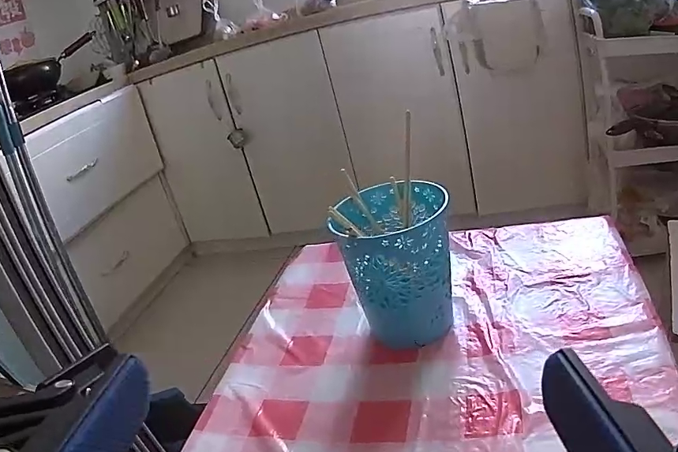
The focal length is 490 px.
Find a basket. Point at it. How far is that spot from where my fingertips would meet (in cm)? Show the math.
Where the fingertips would meet: pixel (350, 356), depth: about 12.9 cm
Basket: pixel (401, 273), depth: about 48.0 cm
Forward = object depth - fingertip depth = 48.0 - 12.9 = 35.1 cm
Right of the fingertips: about 5.4 cm
Down from the fingertips: about 1.4 cm
Distance = sqrt(forward^2 + right^2 + down^2) = sqrt(35.1^2 + 5.4^2 + 1.4^2) = 35.5 cm
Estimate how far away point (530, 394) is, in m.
0.423
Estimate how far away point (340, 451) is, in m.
0.419
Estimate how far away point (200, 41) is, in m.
1.845
